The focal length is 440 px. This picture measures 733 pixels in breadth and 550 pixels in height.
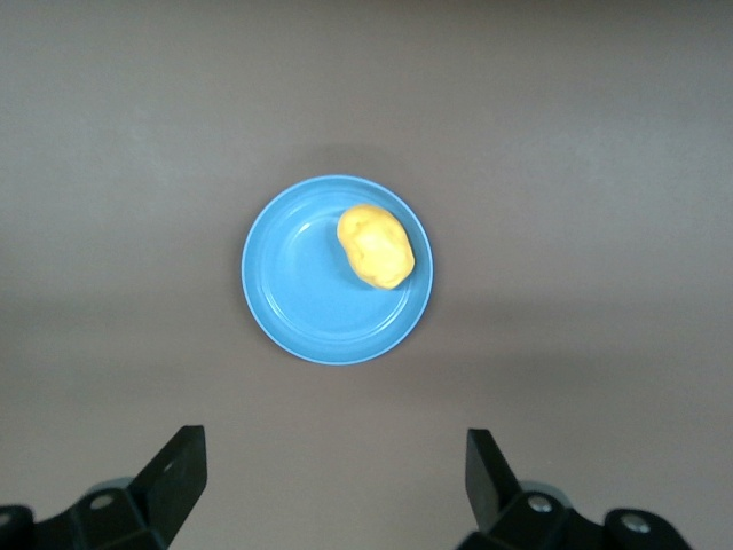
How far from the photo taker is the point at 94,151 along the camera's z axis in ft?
1.480

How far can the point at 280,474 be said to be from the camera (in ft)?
1.646

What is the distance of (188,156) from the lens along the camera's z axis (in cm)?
45.7

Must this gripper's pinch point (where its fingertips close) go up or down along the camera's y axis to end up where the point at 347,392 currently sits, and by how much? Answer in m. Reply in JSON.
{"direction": "down", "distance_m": 0.069}

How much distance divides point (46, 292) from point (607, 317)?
2.013ft

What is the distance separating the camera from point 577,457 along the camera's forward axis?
515 millimetres

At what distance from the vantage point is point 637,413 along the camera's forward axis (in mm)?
513

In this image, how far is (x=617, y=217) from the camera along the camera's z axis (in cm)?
48.6

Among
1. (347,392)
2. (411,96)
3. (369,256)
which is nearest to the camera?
(369,256)

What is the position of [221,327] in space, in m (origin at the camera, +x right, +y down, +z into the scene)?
(-0.160, 0.054, 0.479)

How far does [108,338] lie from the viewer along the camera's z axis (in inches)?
18.68

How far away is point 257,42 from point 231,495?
492 mm

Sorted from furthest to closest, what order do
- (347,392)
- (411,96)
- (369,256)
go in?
(347,392) → (411,96) → (369,256)

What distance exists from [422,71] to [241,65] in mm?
186

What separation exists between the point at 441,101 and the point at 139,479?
44.2 centimetres

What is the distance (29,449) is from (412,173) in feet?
1.700

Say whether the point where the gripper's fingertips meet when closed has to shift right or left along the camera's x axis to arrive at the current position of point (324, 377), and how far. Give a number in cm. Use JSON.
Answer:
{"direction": "left", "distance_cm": 3.9}

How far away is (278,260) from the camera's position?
464mm

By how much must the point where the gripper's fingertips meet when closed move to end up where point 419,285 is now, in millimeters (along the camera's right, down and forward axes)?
(64, -50, 304)

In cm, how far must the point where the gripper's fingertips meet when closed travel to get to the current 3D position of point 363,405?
34.3

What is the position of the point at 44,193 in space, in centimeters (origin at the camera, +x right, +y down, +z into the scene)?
(-33.6, -8.7, 45.4)

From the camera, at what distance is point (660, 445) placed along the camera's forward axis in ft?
1.700

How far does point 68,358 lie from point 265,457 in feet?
0.786

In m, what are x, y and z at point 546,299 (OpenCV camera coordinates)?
(0.198, 0.025, 0.493)

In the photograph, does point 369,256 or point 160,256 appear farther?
point 160,256

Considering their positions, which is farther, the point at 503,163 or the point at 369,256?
the point at 503,163

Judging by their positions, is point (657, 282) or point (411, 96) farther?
point (657, 282)
